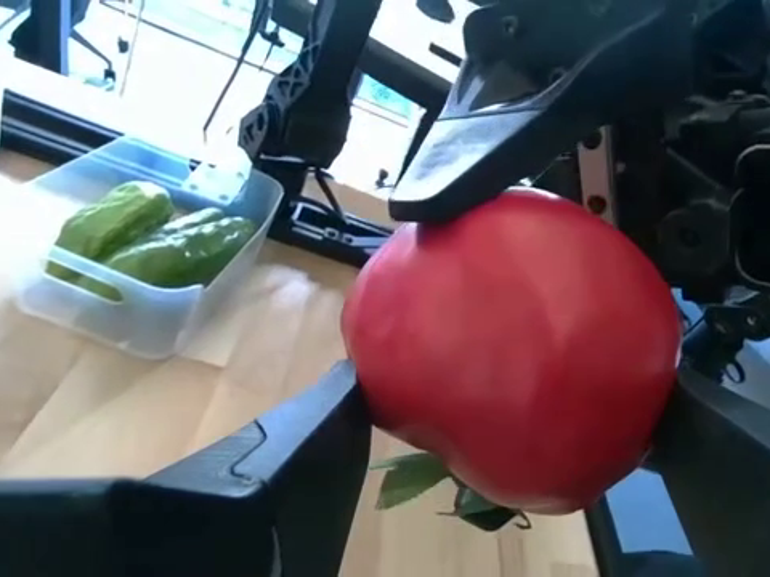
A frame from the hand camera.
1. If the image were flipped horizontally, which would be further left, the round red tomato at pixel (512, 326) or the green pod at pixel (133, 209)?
the round red tomato
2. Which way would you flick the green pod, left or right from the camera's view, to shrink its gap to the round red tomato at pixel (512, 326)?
right
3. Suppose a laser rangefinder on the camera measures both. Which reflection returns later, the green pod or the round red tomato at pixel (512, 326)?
the green pod
